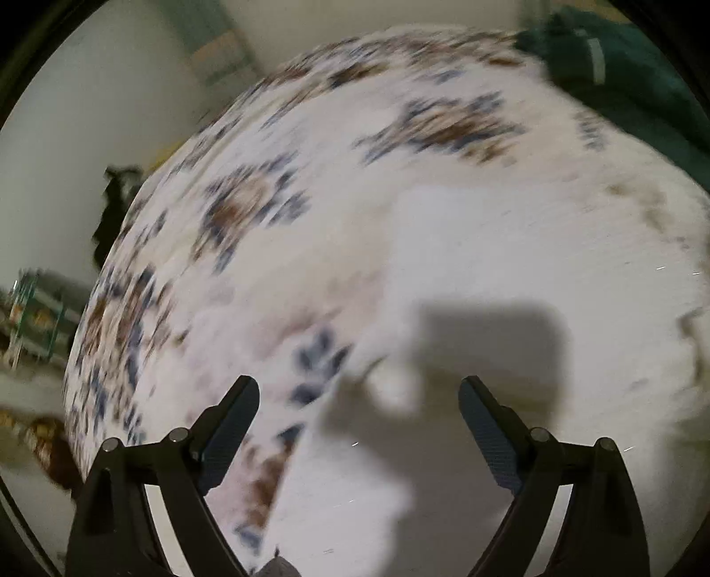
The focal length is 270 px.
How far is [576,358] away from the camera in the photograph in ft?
0.555

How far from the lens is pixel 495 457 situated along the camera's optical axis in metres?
0.073

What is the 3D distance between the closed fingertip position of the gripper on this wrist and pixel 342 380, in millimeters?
90

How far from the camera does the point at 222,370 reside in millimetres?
240

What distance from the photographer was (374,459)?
17.8cm

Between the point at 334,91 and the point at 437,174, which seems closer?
the point at 437,174

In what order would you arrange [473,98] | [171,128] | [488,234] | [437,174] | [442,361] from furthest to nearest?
[171,128], [473,98], [437,174], [488,234], [442,361]

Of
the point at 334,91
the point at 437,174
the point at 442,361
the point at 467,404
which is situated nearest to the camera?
the point at 467,404

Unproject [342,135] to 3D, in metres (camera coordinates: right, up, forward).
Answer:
(-0.027, 0.259, 0.378)

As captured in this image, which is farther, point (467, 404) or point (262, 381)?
point (262, 381)

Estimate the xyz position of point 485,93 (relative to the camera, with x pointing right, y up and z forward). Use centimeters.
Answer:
(24.1, 39.1, 36.9)

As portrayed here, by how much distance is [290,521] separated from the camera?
0.529ft

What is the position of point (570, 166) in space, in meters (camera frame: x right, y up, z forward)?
(0.296, 0.185, 0.262)

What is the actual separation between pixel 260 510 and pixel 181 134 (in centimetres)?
198.8

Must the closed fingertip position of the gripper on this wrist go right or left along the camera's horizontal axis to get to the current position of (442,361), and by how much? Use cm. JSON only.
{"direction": "right", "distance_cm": 6.6}

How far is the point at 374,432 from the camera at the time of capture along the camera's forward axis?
188 mm

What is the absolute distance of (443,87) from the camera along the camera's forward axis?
0.397 m

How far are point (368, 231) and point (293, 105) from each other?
451mm

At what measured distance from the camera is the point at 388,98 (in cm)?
41.0

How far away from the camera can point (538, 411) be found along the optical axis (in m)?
0.165

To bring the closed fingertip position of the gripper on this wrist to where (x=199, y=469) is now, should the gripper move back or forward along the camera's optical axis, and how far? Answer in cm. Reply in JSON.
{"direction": "back", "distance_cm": 7.1}

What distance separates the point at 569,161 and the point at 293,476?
19.67 inches

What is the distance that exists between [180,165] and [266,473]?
2.391ft

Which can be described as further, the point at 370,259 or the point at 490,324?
the point at 370,259

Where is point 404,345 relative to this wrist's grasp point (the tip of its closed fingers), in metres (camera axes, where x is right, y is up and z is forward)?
(0.037, -0.004, 0.087)

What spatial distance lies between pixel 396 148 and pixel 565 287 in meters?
0.279

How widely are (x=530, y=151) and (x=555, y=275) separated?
0.211 m
